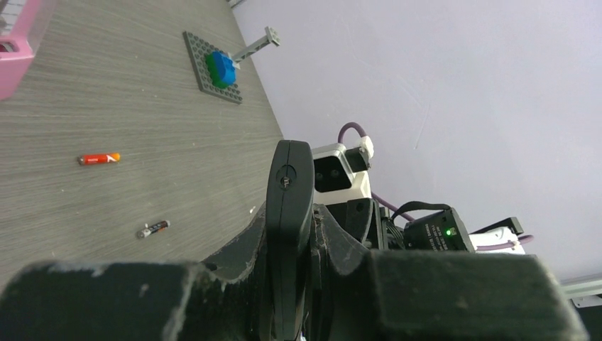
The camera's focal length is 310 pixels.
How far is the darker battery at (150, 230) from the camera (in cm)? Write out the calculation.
True size ≈ 4.2 cm
Edges: (137, 236), (169, 222)
Apparent size = √((169 − 137)² + (236 − 222)²) = 35 px
Depth = focal length × true size / apparent size = 310 × 4.2 / 35 = 37.2 cm
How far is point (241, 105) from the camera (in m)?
0.70
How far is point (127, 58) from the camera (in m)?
0.44
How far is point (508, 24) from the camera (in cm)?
67.6
